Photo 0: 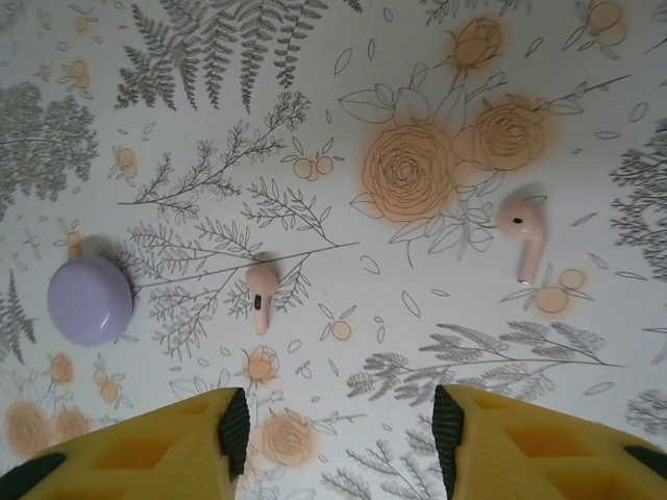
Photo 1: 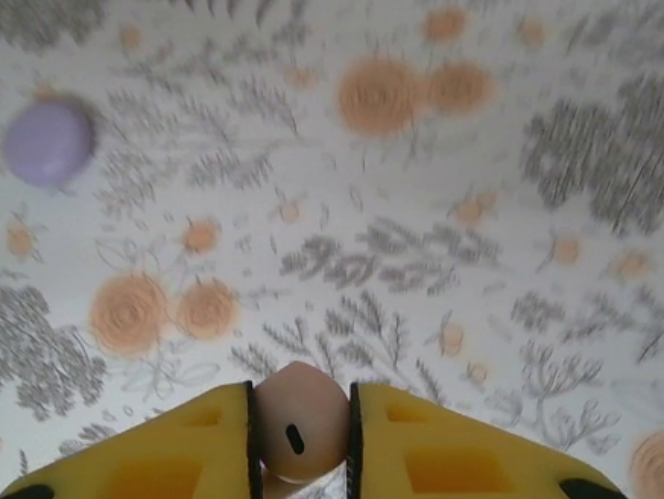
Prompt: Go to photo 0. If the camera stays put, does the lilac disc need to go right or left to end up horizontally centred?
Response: Right.

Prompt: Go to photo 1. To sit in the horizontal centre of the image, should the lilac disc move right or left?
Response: Right.

